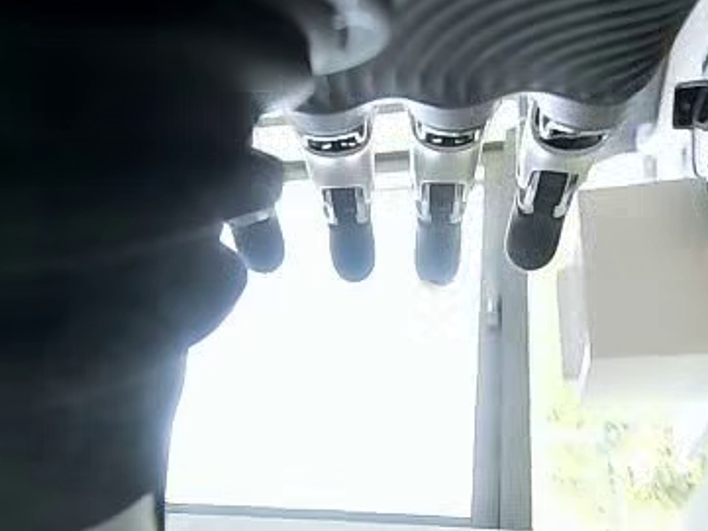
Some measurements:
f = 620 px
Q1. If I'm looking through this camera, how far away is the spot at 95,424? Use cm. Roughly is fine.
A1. 6 cm.

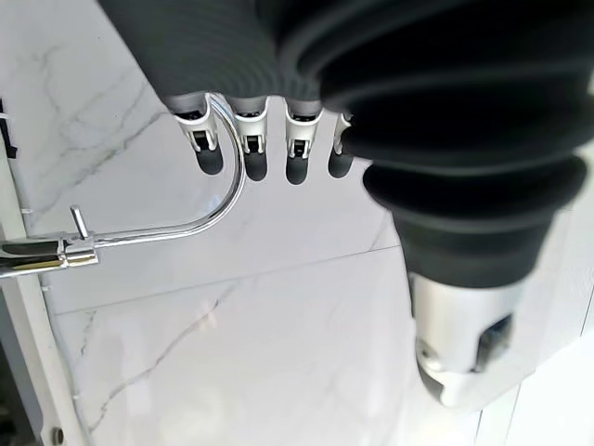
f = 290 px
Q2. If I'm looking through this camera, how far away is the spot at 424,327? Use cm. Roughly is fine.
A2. 8 cm.

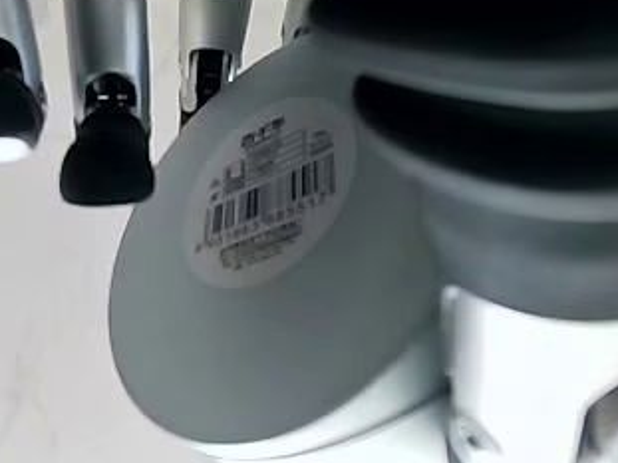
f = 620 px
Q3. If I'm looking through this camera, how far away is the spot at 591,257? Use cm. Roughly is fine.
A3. 7 cm.

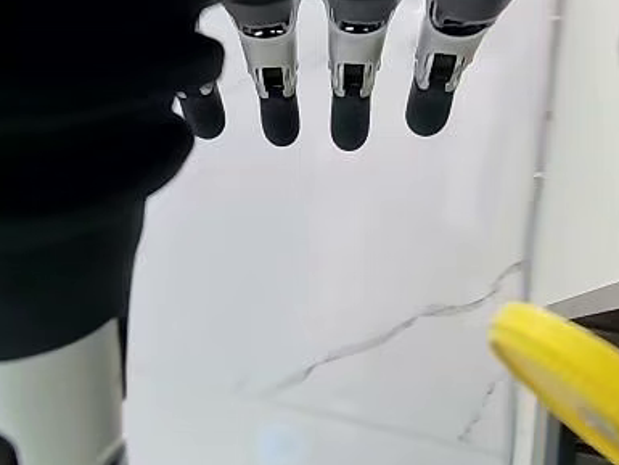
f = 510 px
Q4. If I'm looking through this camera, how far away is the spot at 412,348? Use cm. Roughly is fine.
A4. 68 cm.

